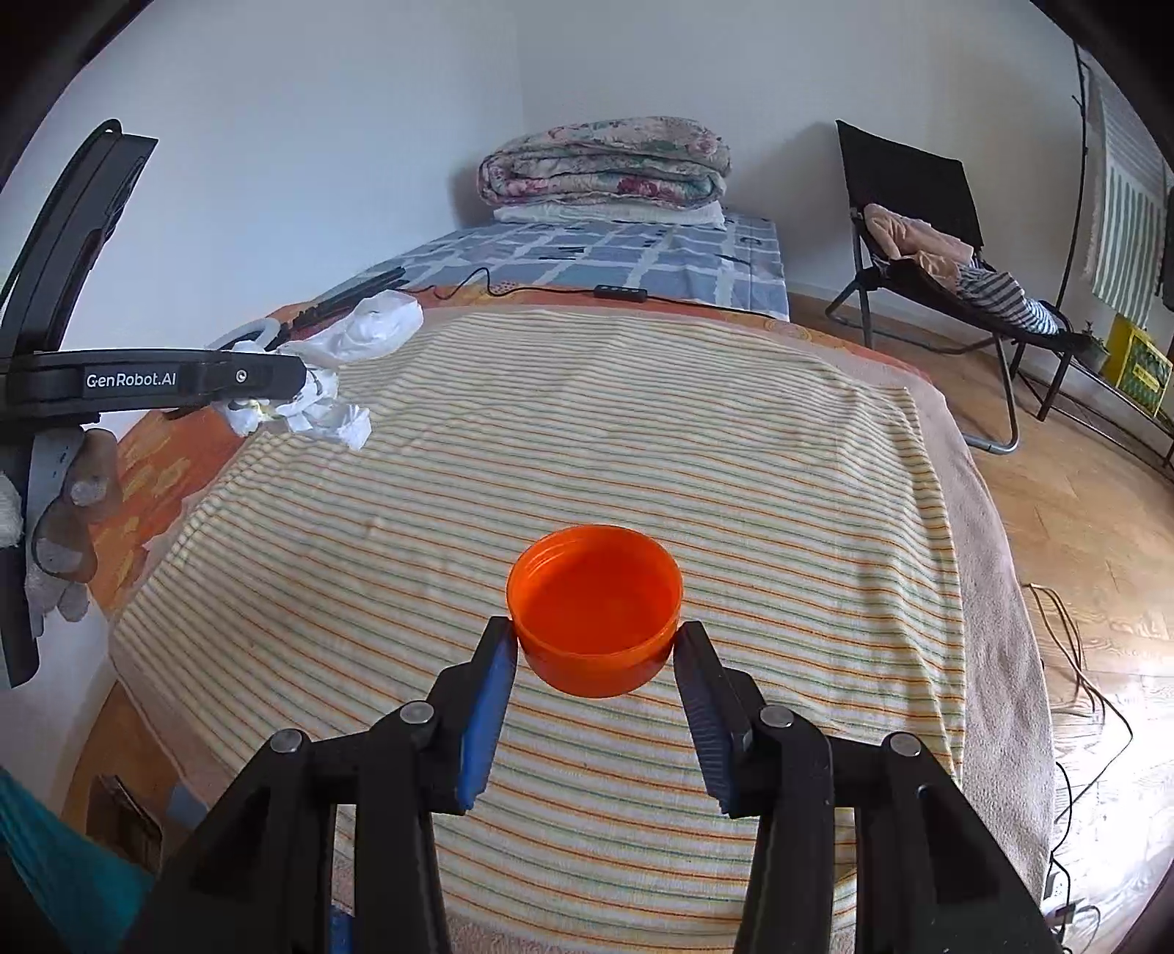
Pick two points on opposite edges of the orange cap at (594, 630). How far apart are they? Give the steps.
Real size ~ 4.6 cm
Edge pixels: (594, 525), (594, 696)
Apparent size = 696 - 525 = 171 px
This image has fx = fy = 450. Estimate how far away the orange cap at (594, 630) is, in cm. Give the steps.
Depth = focal length * real size / apparent size = 450 * 4.6 / 171 = 12.1 cm
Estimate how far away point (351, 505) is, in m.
0.27
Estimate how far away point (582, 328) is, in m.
0.42
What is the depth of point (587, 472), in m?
0.28
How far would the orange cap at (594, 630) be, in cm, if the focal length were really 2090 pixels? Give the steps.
Depth = focal length * real size / apparent size = 2090 * 4.6 / 171 = 56.2 cm
